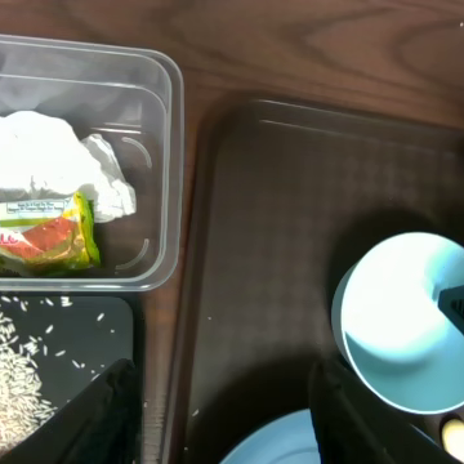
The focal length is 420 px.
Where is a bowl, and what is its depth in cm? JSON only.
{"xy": [405, 348], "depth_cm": 32.2}
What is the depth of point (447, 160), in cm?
35.7
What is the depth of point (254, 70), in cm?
34.6
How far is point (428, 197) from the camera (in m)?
0.35
